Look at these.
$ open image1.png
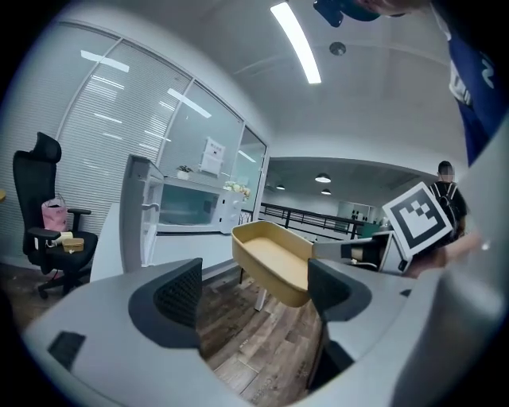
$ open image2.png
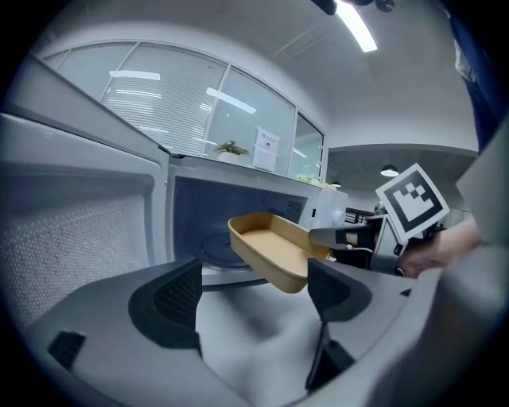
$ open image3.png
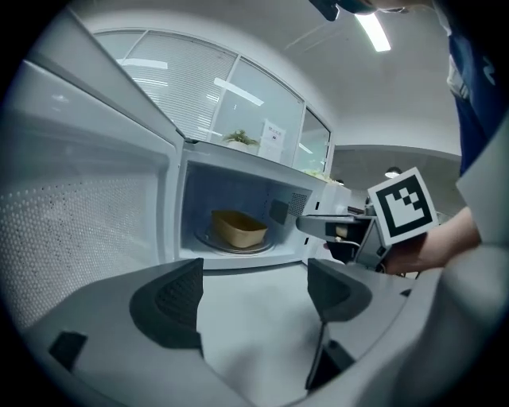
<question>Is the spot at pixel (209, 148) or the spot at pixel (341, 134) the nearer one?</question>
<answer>the spot at pixel (209, 148)</answer>
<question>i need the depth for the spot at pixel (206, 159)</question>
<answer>0.18 meters</answer>
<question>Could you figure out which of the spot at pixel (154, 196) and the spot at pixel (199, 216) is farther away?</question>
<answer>the spot at pixel (199, 216)</answer>
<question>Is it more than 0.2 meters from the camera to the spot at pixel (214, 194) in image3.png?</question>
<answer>yep</answer>
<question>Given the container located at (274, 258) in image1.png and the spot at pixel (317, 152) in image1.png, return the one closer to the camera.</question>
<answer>the container located at (274, 258) in image1.png</answer>
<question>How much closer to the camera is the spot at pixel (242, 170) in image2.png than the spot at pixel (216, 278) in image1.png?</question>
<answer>1.03 meters</answer>
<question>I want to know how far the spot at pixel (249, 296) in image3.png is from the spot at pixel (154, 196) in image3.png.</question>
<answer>0.23 meters</answer>
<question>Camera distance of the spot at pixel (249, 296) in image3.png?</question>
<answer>0.20 meters</answer>
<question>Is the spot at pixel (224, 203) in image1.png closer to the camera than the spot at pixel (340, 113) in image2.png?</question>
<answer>yep</answer>
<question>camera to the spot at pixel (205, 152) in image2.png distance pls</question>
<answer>0.98 meters</answer>
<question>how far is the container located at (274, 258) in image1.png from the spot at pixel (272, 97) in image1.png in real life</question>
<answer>3.67 meters</answer>
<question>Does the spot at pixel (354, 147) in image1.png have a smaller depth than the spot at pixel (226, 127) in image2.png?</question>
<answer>nope</answer>
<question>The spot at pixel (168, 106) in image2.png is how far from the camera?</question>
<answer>0.71 meters</answer>
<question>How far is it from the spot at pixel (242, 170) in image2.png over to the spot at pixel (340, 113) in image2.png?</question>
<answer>3.06 meters</answer>
